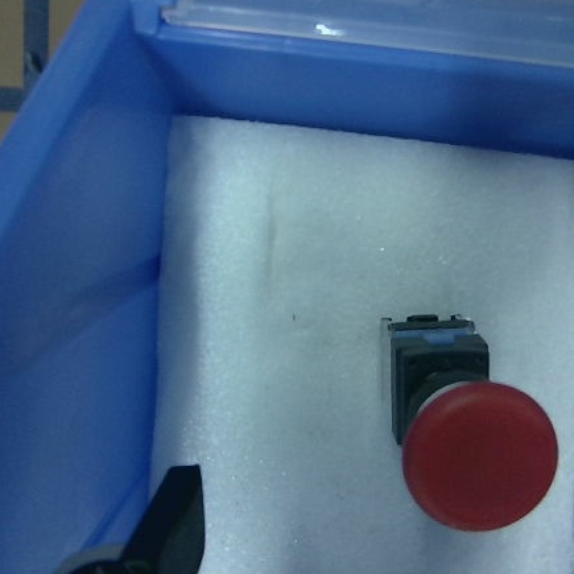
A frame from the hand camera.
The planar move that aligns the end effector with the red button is 22 mm to the right and 11 mm up.
